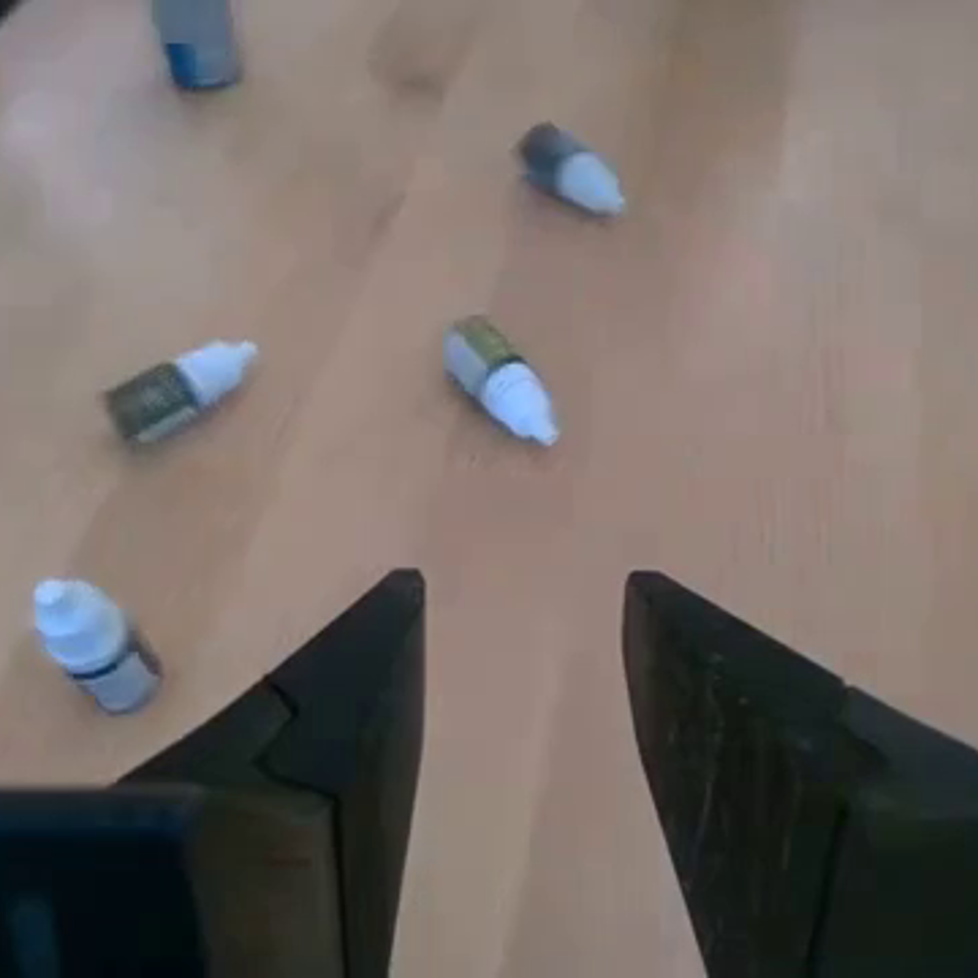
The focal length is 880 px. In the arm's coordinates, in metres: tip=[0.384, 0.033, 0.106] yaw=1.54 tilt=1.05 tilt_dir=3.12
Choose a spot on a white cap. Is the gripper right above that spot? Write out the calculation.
White cap: at (215, 365)
Where the gripper would land: (495, 887)
Offset right in the image ≈ -0.081 m
Offset up in the image ≈ 0.145 m
Image right, in the arm's axes = (cos(yaw), sin(yaw)) = (cos(1.54), sin(1.54)) = (0.031, 1.000)
Image up, in the arm's axes = (-sin(yaw), cos(yaw)) = (-1.000, 0.031)
Move = offset right · image right + offset up · image up = -0.081 · (0.031, 1.000) + 0.145 · (-1.000, 0.031) = (-0.148, -0.077) m
Target = tip + move = (0.384, 0.033) + (-0.148, -0.077) = (0.236, -0.044) m
Length of the move = √((-0.148)² + (-0.077)²) = 0.167 m
Lined up (within 0.02 m)? 0.167 ≥ 0.02, so no
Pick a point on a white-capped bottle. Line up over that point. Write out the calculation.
White-capped bottle: at (91, 637)
Where the gripper would land: (495, 887)
Offset right in the image ≈ -0.089 m
Offset up in the image ≈ 0.043 m
Image right, in the arm's axes = (cos(yaw), sin(yaw)) = (cos(1.54), sin(1.54)) = (0.031, 1.000)
Image up, in the arm's axes = (-sin(yaw), cos(yaw)) = (-1.000, 0.031)
Move = offset right · image right + offset up · image up = -0.089 · (0.031, 1.000) + 0.043 · (-1.000, 0.031) = (-0.046, -0.088) m
Target = tip + move = (0.384, 0.033) + (-0.046, -0.088) = (0.338, -0.055) m
Length of the move = √((-0.046)² + (-0.088)²) = 0.099 m
Already lined up (within 0.02 m)? 0.099 ≥ 0.02, so no
